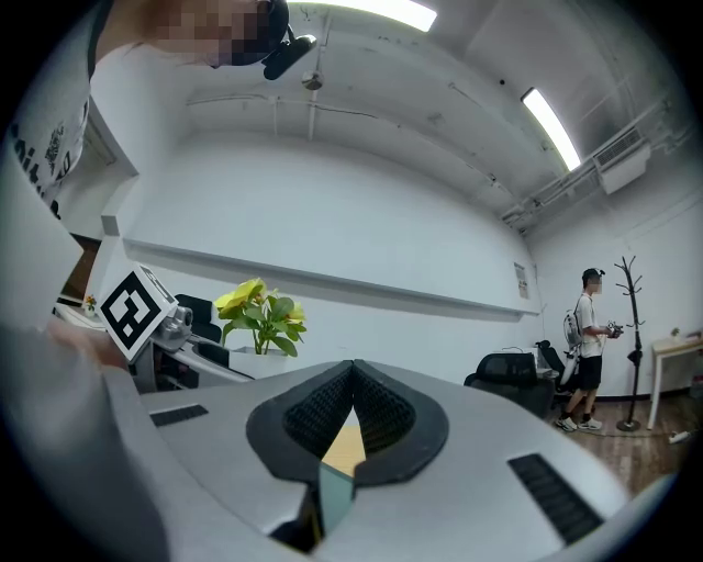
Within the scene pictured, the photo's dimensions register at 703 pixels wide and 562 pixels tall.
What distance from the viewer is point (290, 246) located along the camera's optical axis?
117.7cm

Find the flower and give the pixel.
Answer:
(261, 313)

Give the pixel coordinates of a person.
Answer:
(587, 340)

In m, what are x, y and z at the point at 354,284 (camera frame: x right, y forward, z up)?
(-0.001, 1.333, -0.049)

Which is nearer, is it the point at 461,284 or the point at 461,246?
the point at 461,284

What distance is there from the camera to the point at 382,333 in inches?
52.00

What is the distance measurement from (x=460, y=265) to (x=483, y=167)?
1.455 metres

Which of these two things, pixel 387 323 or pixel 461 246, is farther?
pixel 461 246

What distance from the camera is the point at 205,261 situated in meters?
1.091

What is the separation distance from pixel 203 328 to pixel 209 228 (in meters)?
0.769

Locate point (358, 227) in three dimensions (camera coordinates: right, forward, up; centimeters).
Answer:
(3.6, 137.3, 43.4)

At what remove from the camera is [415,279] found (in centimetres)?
137.6

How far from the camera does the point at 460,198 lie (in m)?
1.978

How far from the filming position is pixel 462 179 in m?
1.840

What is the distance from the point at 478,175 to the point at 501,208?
33.82 inches

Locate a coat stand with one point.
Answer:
(636, 343)

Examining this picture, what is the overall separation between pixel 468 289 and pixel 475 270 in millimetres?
289

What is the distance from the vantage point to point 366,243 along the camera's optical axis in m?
1.349

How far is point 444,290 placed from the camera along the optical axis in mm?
1429

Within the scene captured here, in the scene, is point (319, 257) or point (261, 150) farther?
point (261, 150)
